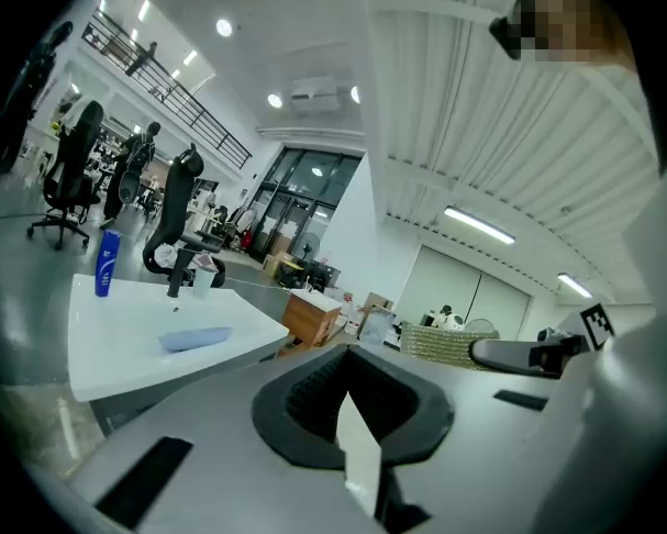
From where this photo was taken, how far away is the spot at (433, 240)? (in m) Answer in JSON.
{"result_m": 3.64}
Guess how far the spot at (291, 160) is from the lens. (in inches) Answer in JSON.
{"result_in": 210}
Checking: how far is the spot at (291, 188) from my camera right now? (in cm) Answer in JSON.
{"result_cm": 512}
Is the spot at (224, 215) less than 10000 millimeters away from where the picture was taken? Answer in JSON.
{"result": true}
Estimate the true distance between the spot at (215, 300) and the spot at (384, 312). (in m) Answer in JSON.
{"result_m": 3.22}
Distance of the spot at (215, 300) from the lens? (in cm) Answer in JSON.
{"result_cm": 65}
